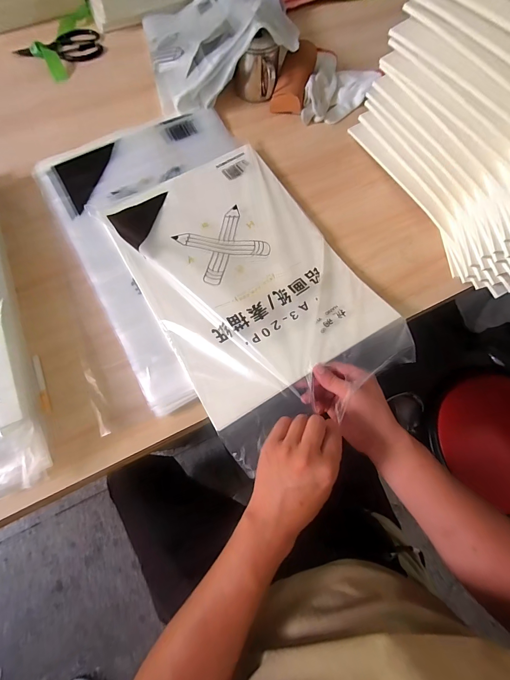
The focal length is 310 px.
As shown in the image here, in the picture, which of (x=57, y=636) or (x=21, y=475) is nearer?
(x=21, y=475)

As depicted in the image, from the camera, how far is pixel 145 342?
0.449m

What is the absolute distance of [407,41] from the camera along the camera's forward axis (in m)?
0.460

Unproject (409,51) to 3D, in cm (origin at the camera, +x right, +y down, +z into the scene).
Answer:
(23.0, -43.0, 46.6)

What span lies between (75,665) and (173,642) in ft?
3.434

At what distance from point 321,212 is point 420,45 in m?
0.255

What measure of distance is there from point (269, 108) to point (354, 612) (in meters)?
0.789

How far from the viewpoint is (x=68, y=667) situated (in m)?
0.927

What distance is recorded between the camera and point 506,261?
44.4cm

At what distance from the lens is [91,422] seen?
416 millimetres

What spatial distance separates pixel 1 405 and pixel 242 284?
0.327 metres

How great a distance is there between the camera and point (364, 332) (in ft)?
1.411

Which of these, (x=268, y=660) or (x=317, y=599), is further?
(x=317, y=599)

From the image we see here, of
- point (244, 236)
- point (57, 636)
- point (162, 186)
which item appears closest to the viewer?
point (244, 236)

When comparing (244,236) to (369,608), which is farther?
(244,236)

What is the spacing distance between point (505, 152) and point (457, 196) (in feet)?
0.275

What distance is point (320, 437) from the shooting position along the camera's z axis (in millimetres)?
321

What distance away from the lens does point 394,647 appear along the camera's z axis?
25.7cm

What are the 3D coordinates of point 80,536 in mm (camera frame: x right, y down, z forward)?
(-581, 652, 1042)

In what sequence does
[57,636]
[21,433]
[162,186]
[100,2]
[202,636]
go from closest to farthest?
[202,636] → [21,433] → [162,186] → [100,2] → [57,636]

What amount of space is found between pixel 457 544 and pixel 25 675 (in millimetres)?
1322

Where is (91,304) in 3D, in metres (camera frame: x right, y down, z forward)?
(-0.244, -0.052, 0.468)

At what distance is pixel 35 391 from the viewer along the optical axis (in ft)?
1.348
